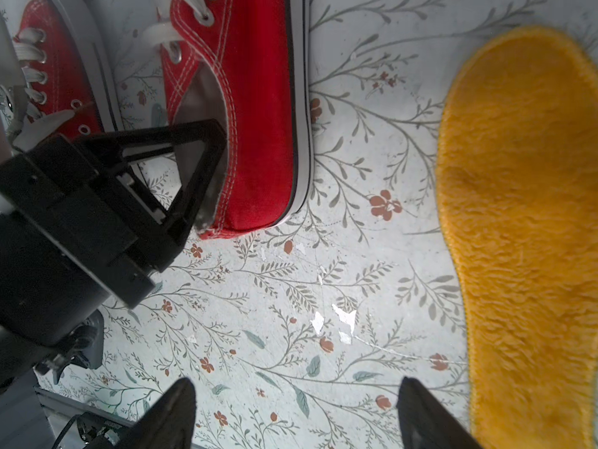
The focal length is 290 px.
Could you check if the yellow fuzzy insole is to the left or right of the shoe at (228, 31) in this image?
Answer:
right
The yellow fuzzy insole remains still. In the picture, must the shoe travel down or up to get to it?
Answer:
down
